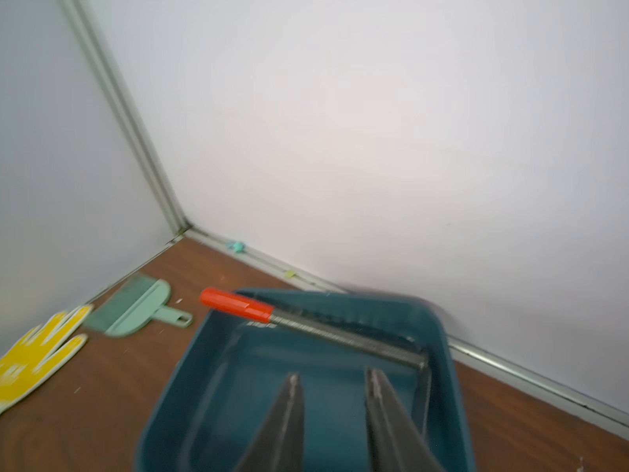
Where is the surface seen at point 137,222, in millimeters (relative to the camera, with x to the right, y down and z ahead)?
(-415, -30, 640)

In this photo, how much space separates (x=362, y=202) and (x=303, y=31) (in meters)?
0.203

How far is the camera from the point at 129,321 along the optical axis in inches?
20.27

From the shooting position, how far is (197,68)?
0.420m

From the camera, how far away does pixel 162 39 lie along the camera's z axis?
0.429m

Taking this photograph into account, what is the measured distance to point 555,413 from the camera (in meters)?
0.329

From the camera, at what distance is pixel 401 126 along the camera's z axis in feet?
0.954

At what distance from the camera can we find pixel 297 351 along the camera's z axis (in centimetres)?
42.7

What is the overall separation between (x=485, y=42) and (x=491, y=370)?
392mm

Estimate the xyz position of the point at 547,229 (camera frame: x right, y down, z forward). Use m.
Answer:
(0.239, -0.006, 0.260)

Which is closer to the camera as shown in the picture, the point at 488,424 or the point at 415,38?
the point at 415,38

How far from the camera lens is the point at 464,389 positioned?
1.192 ft

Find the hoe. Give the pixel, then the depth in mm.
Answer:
[344, 336], 382 mm

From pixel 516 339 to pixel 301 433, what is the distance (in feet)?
1.286

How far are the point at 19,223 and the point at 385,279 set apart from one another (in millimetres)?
643

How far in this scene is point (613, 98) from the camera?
19.0 centimetres

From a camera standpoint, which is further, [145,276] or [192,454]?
[145,276]

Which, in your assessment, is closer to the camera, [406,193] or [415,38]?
[415,38]
